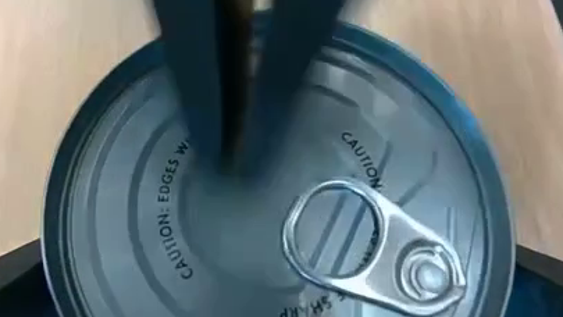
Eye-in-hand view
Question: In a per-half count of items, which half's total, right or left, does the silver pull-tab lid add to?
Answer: right

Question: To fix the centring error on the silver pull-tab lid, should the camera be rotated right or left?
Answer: right

